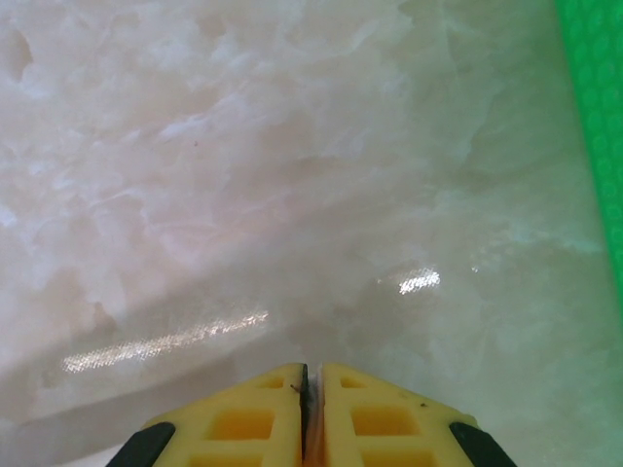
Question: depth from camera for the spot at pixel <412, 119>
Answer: 5.6 in.

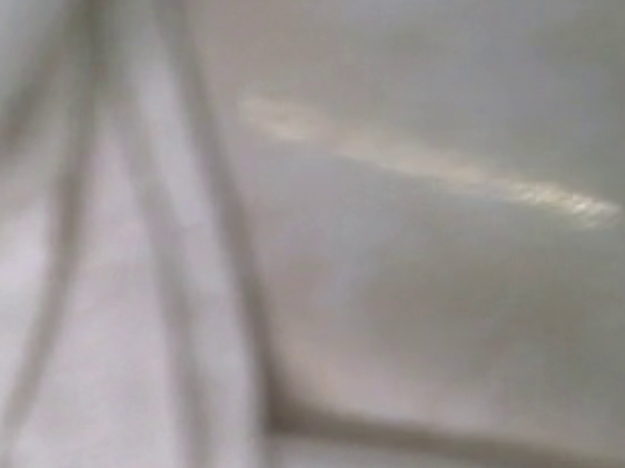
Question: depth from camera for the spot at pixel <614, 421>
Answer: 4.9 in.

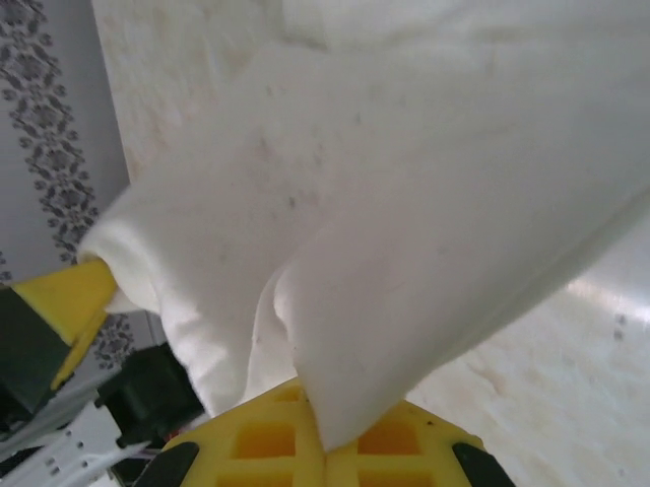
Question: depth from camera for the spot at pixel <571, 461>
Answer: 9.0 in.

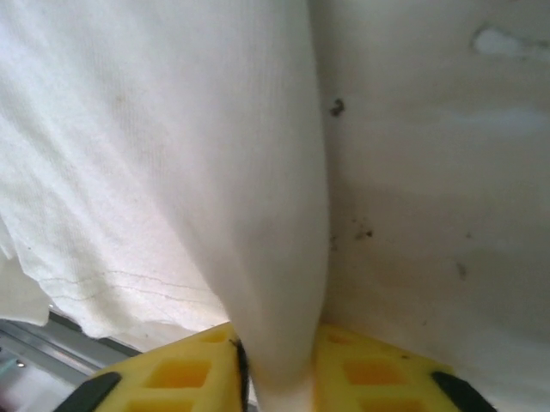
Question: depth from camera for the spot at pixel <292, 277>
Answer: 2.8 in.

